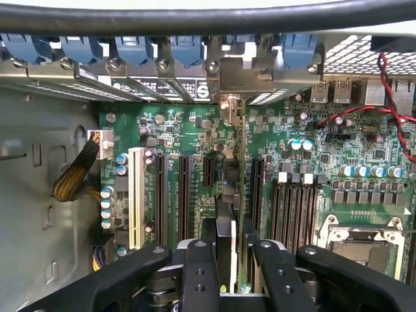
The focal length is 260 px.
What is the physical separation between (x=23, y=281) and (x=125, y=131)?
0.12 metres

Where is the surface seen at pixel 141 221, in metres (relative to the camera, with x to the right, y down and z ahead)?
(-0.056, 0.054, 0.217)

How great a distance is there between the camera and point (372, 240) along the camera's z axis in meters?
0.22

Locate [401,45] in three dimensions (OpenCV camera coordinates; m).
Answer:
(0.060, -0.035, 0.078)

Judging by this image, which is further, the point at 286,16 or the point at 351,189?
the point at 351,189

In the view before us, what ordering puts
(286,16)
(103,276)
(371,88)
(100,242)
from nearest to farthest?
(286,16)
(103,276)
(371,88)
(100,242)

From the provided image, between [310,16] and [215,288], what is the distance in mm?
81

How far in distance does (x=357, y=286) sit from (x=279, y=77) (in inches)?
3.17

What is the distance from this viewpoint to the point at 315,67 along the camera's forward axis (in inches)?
4.03

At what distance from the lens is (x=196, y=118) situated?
0.707 ft

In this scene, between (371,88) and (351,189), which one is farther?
(351,189)

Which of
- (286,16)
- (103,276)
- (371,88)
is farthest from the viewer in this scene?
(371,88)

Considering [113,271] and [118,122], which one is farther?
[118,122]

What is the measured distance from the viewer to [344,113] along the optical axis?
0.17 m

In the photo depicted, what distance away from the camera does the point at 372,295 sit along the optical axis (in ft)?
0.26

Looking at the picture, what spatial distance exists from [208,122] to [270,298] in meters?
0.16

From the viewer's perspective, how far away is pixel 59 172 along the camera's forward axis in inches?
7.08

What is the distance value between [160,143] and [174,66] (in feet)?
0.39

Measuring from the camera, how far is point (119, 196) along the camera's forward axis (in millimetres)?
224

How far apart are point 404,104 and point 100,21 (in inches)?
8.06

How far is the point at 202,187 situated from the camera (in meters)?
0.22

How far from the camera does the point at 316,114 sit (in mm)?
213

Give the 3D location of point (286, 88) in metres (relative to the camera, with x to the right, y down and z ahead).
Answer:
(0.036, -0.032, 0.116)
